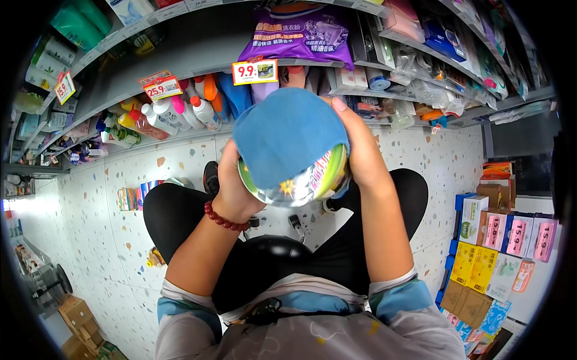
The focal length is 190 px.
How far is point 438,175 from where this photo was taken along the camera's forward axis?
0.934 meters

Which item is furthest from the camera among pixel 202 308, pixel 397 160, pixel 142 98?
pixel 397 160

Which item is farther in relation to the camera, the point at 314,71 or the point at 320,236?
the point at 320,236

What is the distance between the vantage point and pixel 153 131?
1.838 ft

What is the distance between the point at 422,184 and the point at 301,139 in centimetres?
34.2

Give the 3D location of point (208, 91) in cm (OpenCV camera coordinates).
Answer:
(-22.3, -25.0, 45.7)

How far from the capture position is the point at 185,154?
0.762 metres

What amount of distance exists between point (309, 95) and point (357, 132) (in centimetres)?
6.6

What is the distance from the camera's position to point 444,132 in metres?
0.932

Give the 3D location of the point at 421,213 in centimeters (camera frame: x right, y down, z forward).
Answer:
(31.7, 8.1, 34.2)

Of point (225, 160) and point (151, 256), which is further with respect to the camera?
point (151, 256)

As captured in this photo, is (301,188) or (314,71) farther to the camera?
(314,71)

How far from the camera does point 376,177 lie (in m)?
0.206

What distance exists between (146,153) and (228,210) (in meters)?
0.791

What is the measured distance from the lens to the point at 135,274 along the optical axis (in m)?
0.666

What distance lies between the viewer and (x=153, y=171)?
73.6 cm

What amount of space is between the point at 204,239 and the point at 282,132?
191 millimetres

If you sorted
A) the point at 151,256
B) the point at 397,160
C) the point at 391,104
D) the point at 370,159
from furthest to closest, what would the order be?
the point at 397,160, the point at 391,104, the point at 151,256, the point at 370,159

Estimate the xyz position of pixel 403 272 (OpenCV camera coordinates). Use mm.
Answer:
(208, 168, 249)

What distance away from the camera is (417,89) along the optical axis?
447mm

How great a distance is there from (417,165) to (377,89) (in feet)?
2.147

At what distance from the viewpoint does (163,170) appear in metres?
0.743

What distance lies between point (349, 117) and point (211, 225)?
229mm
